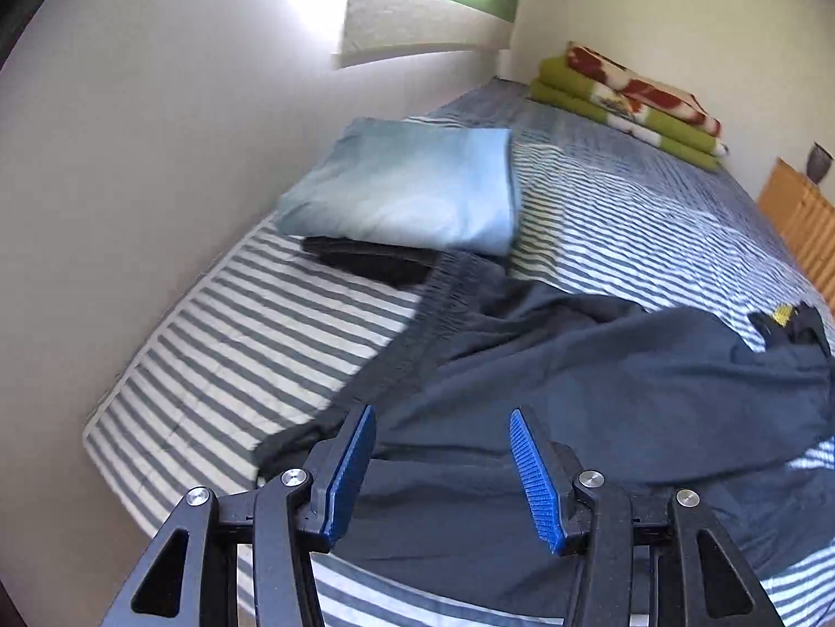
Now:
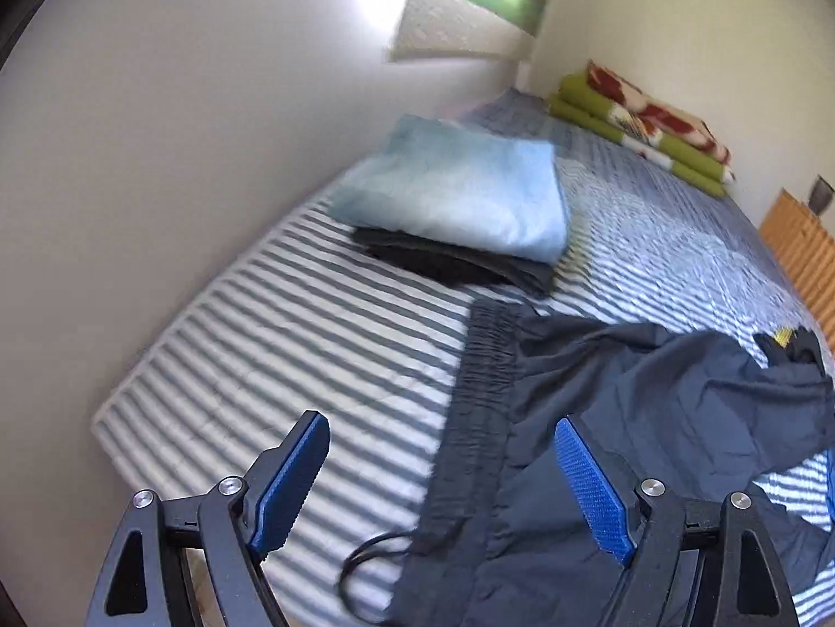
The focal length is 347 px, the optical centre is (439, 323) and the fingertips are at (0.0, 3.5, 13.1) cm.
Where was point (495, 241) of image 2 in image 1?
[435, 238]
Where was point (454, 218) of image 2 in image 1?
[394, 219]
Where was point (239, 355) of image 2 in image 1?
[198, 371]
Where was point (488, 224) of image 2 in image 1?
[428, 222]
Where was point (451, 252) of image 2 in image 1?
[394, 254]
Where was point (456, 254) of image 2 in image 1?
[400, 255]
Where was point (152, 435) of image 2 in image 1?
[127, 449]
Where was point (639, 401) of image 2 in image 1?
[607, 388]
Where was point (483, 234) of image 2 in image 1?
[423, 233]
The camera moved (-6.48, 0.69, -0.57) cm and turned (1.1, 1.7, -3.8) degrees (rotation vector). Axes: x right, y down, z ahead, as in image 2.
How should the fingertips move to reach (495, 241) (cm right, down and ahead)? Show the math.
Same point in image 1: (435, 238)
Lens distortion: small
With the camera's turn undone = (435, 238) rotated by (-1.1, -1.7, 3.8) degrees = (430, 245)
Parallax in x = 430 - 495 = -65 px
Pixels from centre = 430 - 439 = -9 px
Depth = (focal length * move right - pixels from centre * move ahead) / parallax = (347 * (-6.48) - (-9) * (-0.57)) / (-65) = (-2248.56 - 5.13) / (-65) = -2253.69 / (-65) = 34.7 cm
Right of the camera ≈ 5.8 cm
Down from the camera ≈ -8.5 cm
From the fingertips = (right, down, depth) - fingertips = (5.8, -8.5, 34.7) - (0.0, 3.5, 13.1) = (5.8, -12.0, 21.6) cm
Would closing now pinch that exact spot? no
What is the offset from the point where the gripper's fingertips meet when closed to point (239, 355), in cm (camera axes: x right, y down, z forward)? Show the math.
Same point in image 1: (198, 371)
Lens distortion: too large to triangulate
Depth by eye ≈ 27.4 cm
Right of the camera ≈ -18.1 cm
Down from the camera ≈ 2.9 cm
From the fingertips = (right, down, depth) - fingertips = (-18.1, 2.9, 27.4) - (0.0, 3.5, 13.1) = (-18.1, -0.6, 14.3) cm
Would closing now pinch that exact spot? no
